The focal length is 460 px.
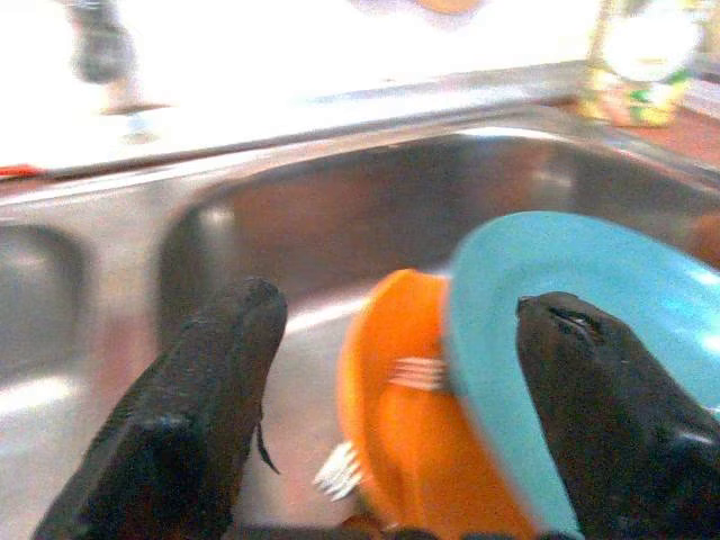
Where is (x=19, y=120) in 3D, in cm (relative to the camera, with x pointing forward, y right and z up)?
(34.5, -26.3, 11.7)

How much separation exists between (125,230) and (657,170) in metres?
0.36

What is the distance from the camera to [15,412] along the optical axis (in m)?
0.32

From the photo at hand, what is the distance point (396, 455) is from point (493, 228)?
13.7 cm

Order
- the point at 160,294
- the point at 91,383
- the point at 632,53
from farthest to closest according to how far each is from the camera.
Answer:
the point at 632,53
the point at 160,294
the point at 91,383

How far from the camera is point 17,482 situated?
0.927 feet

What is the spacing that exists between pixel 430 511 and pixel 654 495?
0.20 metres

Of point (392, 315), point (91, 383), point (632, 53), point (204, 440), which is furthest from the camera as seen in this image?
point (632, 53)

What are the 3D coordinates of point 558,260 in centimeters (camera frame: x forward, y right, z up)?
(27.0, 11.6, 0.7)

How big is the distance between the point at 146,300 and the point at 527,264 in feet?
0.66

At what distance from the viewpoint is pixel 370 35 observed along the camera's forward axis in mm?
409

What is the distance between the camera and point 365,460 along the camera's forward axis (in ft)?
0.78

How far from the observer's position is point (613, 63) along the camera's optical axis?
15.08 inches

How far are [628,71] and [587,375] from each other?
0.41 meters

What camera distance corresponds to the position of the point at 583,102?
422 millimetres

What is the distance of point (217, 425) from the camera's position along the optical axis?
0.06m

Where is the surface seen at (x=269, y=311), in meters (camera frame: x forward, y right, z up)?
(0.092, -0.019, -0.008)

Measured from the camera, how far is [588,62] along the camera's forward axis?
0.41 metres

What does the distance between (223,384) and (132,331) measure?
6.20 inches

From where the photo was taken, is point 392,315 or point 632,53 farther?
point 632,53

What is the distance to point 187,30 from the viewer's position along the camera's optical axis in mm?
358

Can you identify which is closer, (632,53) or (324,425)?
(324,425)

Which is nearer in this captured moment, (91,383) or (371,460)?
(91,383)
